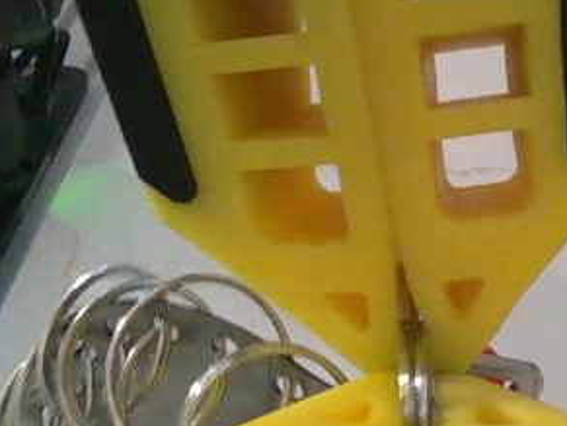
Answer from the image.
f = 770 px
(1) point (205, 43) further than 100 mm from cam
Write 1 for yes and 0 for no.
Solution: 0
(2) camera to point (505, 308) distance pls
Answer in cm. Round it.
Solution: 9 cm
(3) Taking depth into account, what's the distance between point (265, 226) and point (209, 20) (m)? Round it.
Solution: 0.02 m
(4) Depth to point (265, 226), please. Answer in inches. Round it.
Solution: 3 in
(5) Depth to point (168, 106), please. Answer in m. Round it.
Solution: 0.08 m
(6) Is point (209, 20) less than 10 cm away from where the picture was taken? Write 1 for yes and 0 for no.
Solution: 1
